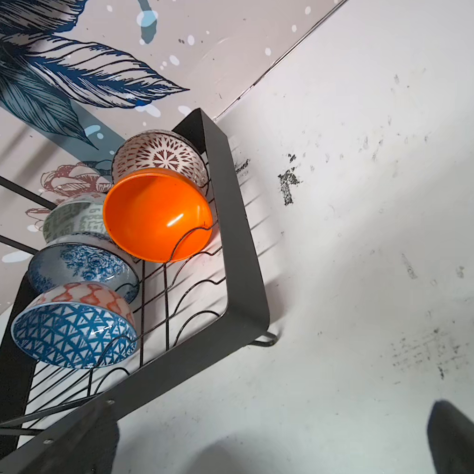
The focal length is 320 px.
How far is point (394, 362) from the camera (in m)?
0.213
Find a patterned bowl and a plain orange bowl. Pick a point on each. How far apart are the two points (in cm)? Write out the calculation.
Patterned bowl: at (74, 329), depth ≈ 36.6 cm
Plain orange bowl: at (155, 204), depth ≈ 35.3 cm
Offset across the image ≈ 16.7 cm
Depth offset = 36.6 - 35.3 = 1.3 cm
Total distance = √(offset across the image² + depth offset²) = √(16.7² + 1.3²) = 16.8 cm
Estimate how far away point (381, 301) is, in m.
0.236
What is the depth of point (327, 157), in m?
0.330
